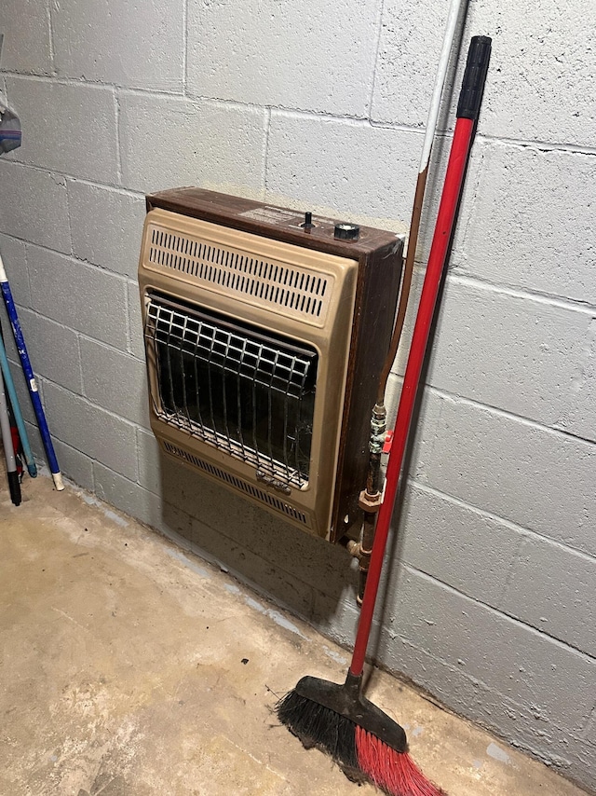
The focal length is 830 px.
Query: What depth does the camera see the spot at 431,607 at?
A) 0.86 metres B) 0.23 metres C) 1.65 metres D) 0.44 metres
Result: C) 1.65 metres
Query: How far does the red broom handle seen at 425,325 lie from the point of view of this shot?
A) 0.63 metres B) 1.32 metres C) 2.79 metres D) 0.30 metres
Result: B) 1.32 metres
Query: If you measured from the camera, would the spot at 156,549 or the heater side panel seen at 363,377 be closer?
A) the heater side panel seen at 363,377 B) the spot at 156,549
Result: A) the heater side panel seen at 363,377
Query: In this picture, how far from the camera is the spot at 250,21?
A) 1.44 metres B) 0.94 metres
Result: A) 1.44 metres
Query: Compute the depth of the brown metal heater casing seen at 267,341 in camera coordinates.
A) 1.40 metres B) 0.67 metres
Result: A) 1.40 metres
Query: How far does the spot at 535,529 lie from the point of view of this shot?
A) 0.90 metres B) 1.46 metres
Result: B) 1.46 metres
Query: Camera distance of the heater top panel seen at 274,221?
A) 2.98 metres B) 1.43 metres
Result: B) 1.43 metres
